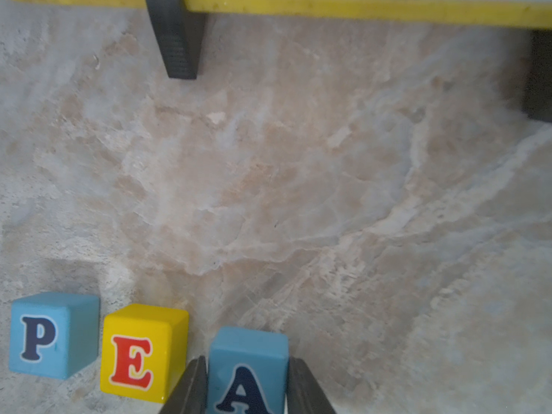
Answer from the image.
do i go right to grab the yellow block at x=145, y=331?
no
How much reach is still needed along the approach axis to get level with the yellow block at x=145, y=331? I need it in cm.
1.0 centimetres
